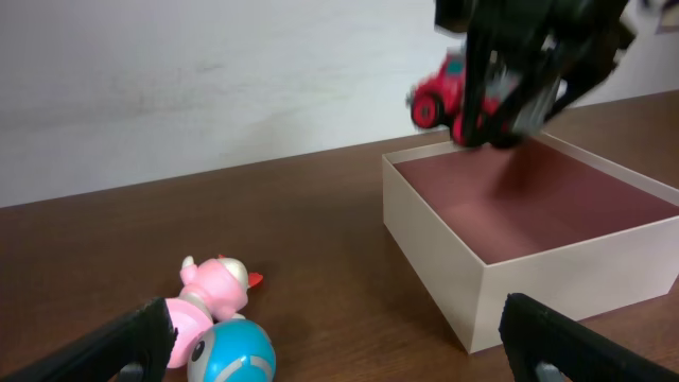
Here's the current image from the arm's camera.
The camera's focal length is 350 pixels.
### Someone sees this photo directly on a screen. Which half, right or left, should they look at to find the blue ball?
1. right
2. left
2. left

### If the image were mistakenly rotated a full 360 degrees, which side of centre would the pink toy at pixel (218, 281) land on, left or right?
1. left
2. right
1. left

